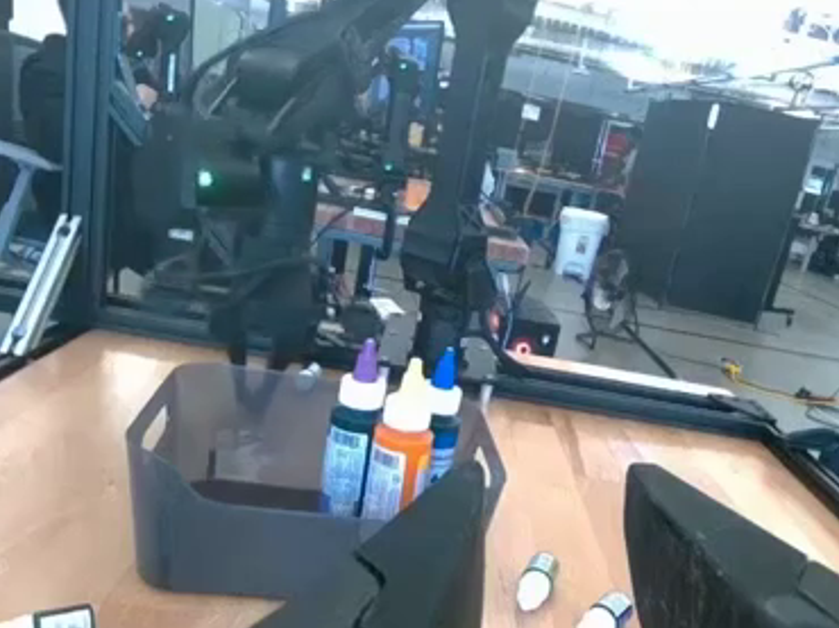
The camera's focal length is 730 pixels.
Operator: Identify whether the dark grey tray located at (246, 520) is left or right of the gripper in the image.
Robot: Left, as far as I can tell.
Operator: Would the dark grey tray located at (246, 520) remain out ahead of the end effector after it moves 12 centimetres forward?
Robot: yes
Operator: Please tell me if, in the camera image, the end effector must shift up or down to be aimed at the dark grey tray located at (246, 520).
Robot: The answer is down.
